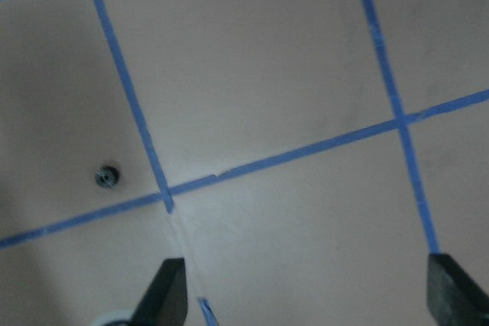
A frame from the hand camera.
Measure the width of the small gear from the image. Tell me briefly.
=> roughly 2.3 cm
